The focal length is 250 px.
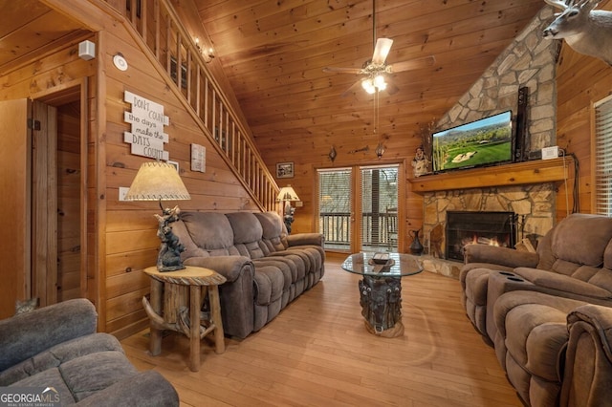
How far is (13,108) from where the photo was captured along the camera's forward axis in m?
2.22

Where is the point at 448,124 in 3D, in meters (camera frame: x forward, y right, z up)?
(4.16, 2.34, 1.29)

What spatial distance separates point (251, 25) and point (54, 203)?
3334mm

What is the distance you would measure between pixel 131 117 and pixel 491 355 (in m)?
3.42

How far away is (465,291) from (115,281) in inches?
120

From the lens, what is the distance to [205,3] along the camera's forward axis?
367 cm

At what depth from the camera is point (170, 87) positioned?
103 inches

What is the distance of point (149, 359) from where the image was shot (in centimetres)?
180

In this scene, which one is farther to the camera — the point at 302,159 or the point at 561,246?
the point at 302,159

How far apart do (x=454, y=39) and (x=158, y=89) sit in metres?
3.69

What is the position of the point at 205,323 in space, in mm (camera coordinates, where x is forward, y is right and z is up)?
(1986, -788, -937)

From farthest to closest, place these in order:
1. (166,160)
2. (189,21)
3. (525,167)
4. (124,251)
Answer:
(189,21) → (525,167) → (166,160) → (124,251)

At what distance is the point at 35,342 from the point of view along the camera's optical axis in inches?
39.9

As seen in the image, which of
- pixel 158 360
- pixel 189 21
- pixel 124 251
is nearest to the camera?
pixel 158 360

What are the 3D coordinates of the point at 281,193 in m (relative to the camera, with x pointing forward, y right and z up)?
(4.59, -0.44, 0.18)

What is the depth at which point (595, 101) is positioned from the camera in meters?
2.30

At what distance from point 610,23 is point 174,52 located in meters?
4.65

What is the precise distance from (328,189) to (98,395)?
497 centimetres

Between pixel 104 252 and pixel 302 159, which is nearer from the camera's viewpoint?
pixel 104 252

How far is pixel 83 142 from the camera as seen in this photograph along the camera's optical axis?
6.61 ft

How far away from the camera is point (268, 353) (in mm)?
1885

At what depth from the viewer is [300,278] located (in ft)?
9.56

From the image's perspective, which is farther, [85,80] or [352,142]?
[352,142]
